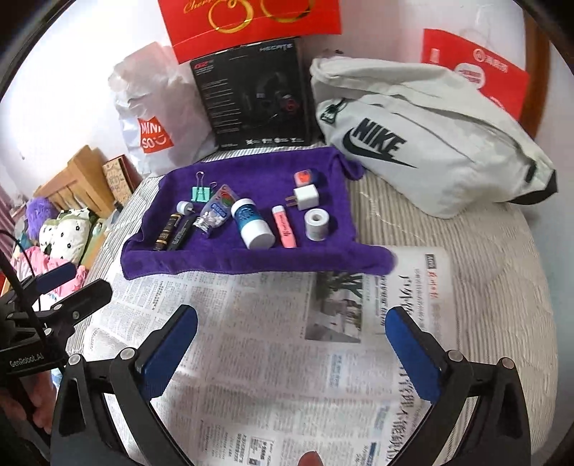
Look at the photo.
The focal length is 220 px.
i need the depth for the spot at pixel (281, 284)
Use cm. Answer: 26 cm
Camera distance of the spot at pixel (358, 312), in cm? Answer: 23 cm
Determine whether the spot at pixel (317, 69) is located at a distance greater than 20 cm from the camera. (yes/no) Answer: yes
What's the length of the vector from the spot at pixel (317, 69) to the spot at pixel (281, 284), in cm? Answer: 33 cm
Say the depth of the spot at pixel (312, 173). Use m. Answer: 0.33 m
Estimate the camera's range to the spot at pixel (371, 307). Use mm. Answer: 226 mm
